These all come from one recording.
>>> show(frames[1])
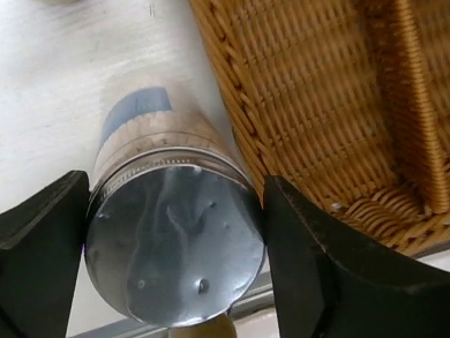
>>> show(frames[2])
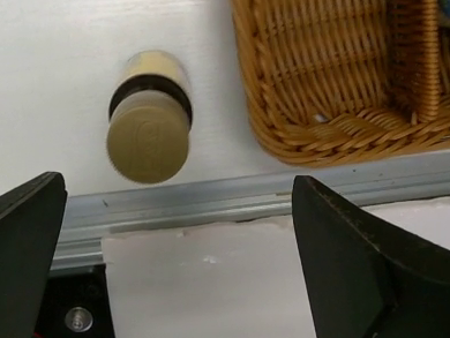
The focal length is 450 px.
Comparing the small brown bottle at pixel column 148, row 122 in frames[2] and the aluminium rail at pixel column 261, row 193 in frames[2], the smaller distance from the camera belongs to the small brown bottle.
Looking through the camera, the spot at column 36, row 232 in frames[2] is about 12.2 cm away.
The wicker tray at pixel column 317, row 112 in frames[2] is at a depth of 30.4 cm.
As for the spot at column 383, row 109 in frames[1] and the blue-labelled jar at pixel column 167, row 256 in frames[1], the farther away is the spot at column 383, row 109 in frames[1].
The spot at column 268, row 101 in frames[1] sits 29.1 cm from the camera.
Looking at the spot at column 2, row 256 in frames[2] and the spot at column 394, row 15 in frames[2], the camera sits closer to the spot at column 2, row 256 in frames[2].
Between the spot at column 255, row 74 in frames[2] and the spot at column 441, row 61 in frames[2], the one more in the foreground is the spot at column 255, row 74 in frames[2].
